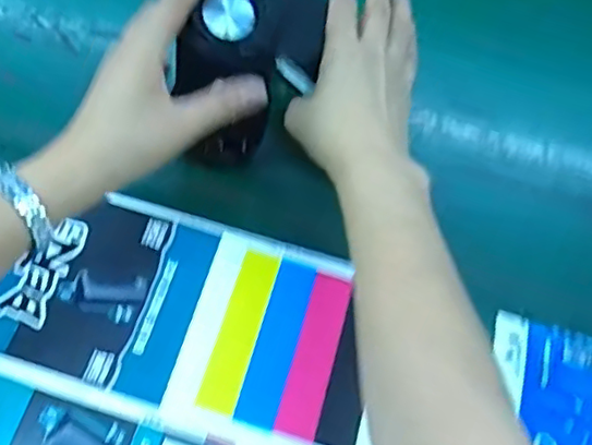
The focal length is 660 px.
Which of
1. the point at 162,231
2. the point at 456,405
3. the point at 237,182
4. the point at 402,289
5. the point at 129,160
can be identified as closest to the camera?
the point at 456,405

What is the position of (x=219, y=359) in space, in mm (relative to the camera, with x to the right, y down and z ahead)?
(-52, 93, 439)

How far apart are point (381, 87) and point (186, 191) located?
7.51 inches

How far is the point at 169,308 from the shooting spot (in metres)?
0.451

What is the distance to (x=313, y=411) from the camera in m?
0.431

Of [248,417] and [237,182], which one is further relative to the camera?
[237,182]

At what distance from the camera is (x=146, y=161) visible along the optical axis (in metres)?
0.396

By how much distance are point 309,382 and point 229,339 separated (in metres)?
0.061

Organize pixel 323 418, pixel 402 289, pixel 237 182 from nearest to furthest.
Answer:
pixel 402 289
pixel 323 418
pixel 237 182

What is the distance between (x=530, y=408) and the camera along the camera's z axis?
1.499 feet

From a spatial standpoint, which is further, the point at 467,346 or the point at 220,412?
the point at 220,412

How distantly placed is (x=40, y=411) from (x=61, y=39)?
1.120 feet

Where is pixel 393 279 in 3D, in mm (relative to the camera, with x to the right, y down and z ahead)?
(49, 30, 351)

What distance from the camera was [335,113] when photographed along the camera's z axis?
431 millimetres

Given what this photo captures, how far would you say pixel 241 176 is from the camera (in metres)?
0.565

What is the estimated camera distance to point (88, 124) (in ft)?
1.256

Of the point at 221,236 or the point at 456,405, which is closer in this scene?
the point at 456,405

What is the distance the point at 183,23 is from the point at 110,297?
0.620ft

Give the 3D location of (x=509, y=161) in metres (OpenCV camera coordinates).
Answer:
(0.174, -0.048, 0.587)

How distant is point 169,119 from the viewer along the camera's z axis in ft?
1.306

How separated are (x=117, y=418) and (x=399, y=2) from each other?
1.150 ft

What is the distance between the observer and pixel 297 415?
16.84 inches

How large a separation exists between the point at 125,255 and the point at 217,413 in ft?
0.437
